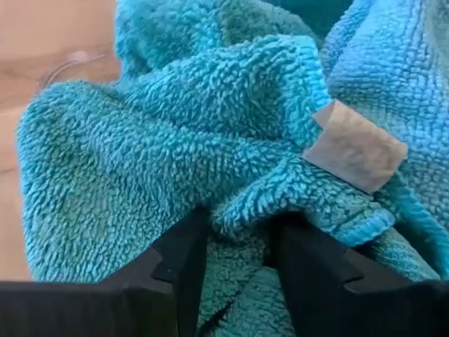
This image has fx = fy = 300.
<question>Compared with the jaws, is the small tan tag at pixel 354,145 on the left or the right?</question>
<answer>right</answer>
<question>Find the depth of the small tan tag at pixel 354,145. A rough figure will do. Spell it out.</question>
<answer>eight centimetres</answer>
